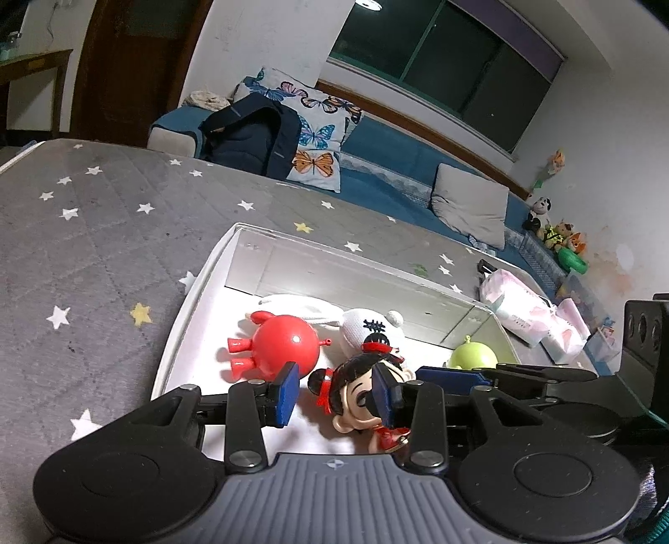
[request] I'm wondering how far point (566, 220) is from point (98, 269). In cm, please. Answer in JSON.
[reply] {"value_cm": 272.3}
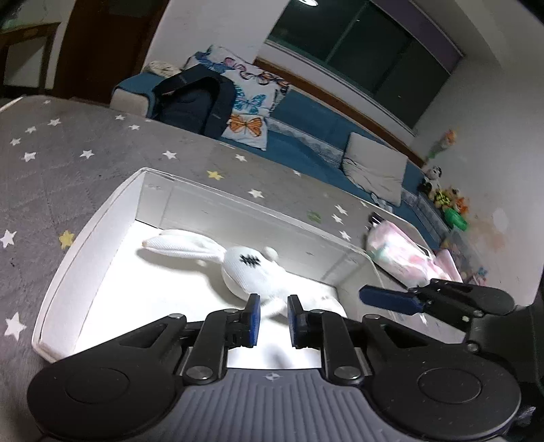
[request] I'm wondering how far point (449, 264) is from point (392, 242). In cm, please. Answer in JSON.
[reply] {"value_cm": 19.0}
